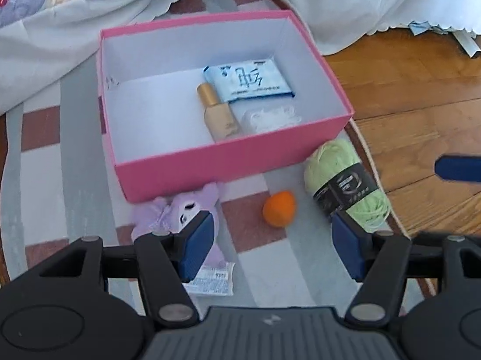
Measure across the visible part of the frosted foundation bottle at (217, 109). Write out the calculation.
True size ~ 3.7 cm
Edge pixels: (204, 117), (228, 104)
Apparent size = sqrt((228 - 204)**2 + (117 - 104)**2) = 27 px
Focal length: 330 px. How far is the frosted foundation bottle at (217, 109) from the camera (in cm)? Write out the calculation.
Distance from the camera = focal length * true size / apparent size = 330 * 3.7 / 27 = 45.2 cm
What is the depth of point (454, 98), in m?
0.676
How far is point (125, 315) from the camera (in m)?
0.056
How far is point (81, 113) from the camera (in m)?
0.423
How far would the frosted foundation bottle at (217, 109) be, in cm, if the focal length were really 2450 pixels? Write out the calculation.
Distance from the camera = focal length * true size / apparent size = 2450 * 3.7 / 27 = 335.7 cm
